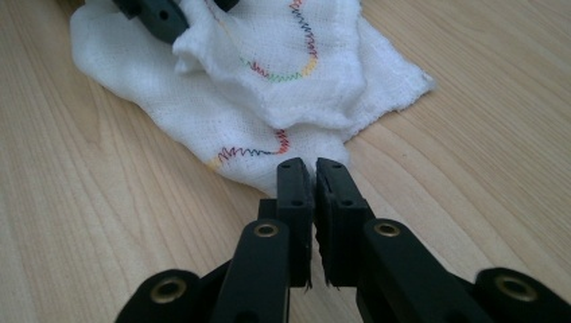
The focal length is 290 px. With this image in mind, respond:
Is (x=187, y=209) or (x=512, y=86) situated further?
(x=512, y=86)

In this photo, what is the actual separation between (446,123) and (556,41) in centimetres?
11.8

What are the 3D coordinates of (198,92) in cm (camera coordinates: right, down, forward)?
(-2.9, -2.3, 9.8)

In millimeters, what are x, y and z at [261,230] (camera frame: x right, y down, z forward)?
(-5, 16, 68)

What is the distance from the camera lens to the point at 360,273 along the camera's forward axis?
0.072 meters

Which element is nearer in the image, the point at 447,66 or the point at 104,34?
the point at 104,34

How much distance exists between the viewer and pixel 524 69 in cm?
17.8

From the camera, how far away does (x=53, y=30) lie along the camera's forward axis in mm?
164

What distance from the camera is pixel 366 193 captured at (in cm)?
13.2

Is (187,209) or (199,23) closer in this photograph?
(199,23)

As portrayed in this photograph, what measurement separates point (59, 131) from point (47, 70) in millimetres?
41

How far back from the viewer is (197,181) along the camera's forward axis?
0.128 meters

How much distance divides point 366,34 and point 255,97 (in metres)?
0.112

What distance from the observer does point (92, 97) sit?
0.474 ft

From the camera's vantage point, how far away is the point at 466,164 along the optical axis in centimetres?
14.3

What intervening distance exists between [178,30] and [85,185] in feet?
0.261

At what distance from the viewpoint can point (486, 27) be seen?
195 millimetres

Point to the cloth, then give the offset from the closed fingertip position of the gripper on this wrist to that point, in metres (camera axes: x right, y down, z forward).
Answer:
[283, 47], offset (-0.009, -0.052, 0.005)
